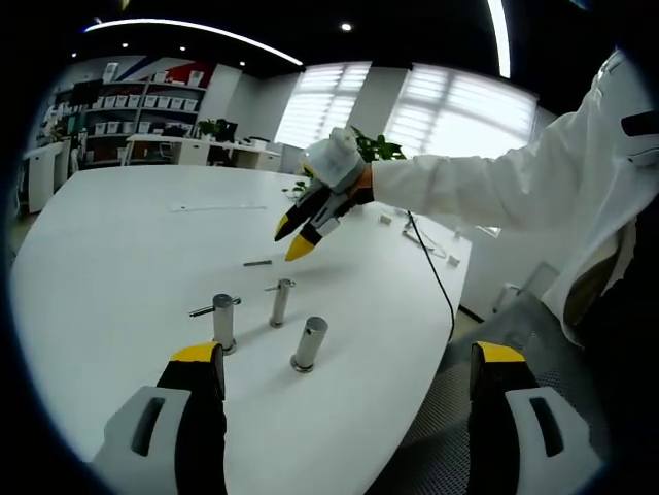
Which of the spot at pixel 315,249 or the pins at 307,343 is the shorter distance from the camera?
pins at 307,343
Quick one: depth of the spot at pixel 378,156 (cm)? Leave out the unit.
85.6
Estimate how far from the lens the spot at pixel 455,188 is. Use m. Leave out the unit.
0.270
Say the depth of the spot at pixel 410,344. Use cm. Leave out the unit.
29.1
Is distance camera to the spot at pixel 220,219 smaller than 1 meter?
Yes
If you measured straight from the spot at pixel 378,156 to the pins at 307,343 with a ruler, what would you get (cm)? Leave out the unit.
84.9
